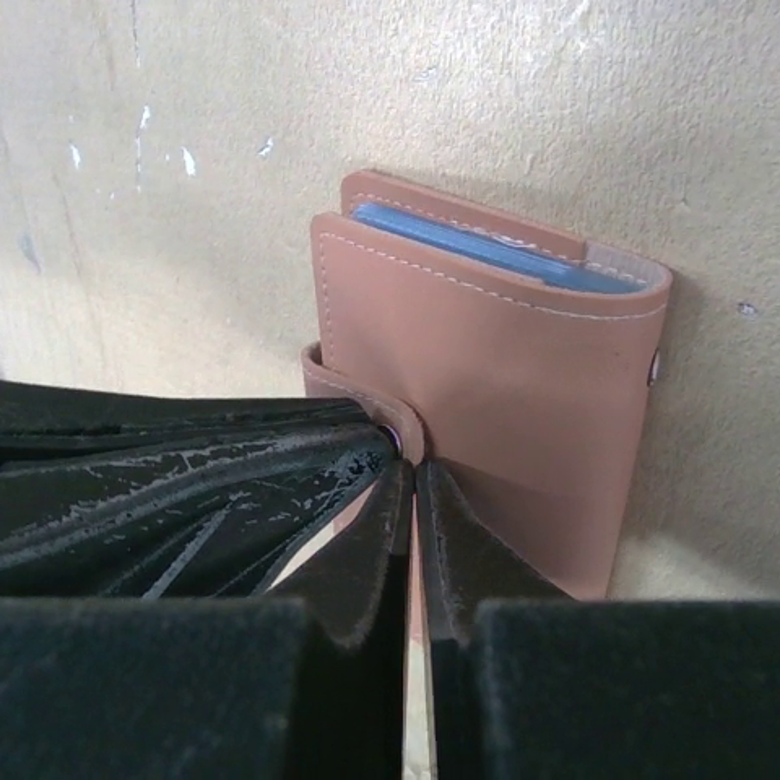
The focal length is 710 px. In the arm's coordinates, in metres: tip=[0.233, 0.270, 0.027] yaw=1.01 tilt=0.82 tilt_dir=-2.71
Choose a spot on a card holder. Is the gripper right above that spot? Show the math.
Card holder: pixel (498, 361)
Going straight down, the gripper lands at: (475, 436)
Gap right in the image ≈ 0.018 m
Gap up in the image ≈ 0.031 m
Image right, in the arm's axes = (cos(yaw), sin(yaw)) = (cos(1.01), sin(1.01)) = (0.532, 0.847)
Image up, in the arm's axes = (-sin(yaw), cos(yaw)) = (-0.847, 0.532)
Move = gap right × image right + gap up × image up = 0.018 × (0.532, 0.847) + 0.031 × (-0.847, 0.532) = (-0.017, 0.032) m
Goal = tip + move = (0.233, 0.270) + (-0.017, 0.032) = (0.216, 0.302) m
Distance to move = √((-0.017)² + 0.032²) = 0.036 m
Lined up (within 0.02 m)? 0.036 ≥ 0.02, so no
